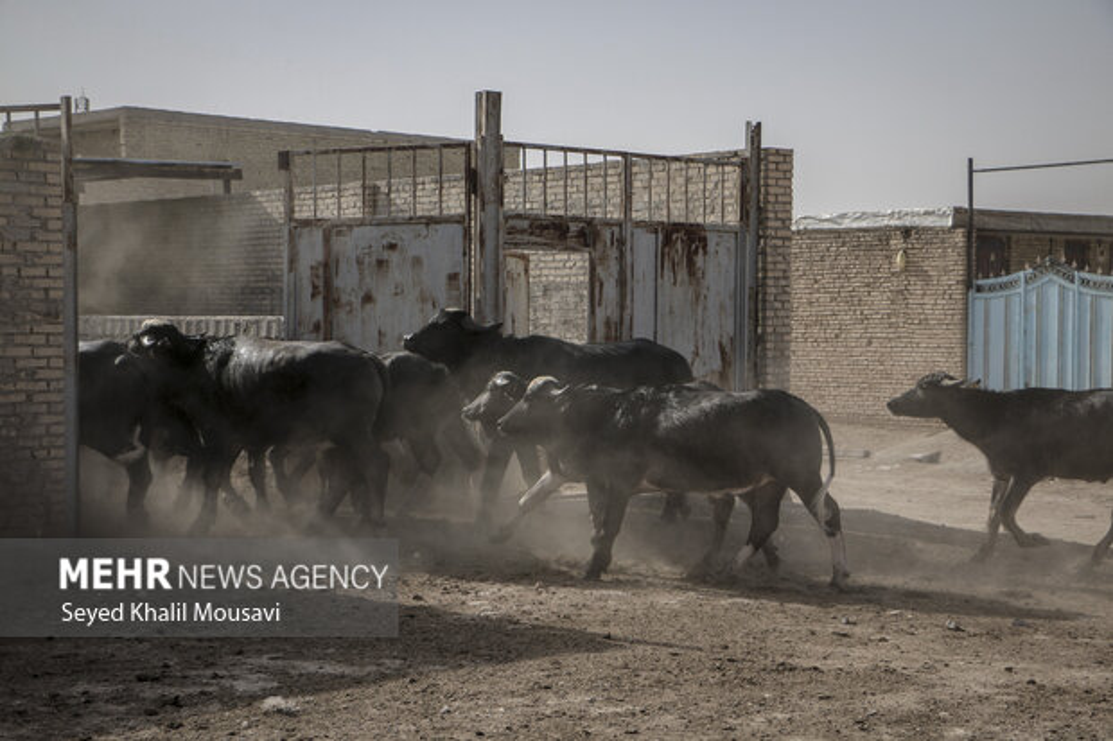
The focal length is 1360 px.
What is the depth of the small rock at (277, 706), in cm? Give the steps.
Edge pixels: (260, 702), (301, 708)
Real size: about 17.2 cm
Size in pixels = sqrt((301 - 260)^2 + (708 - 702)^2) = 41 px
Distance = focal length * real size / size in pixels = 1360 * 17.2 / 41 = 570.5 cm
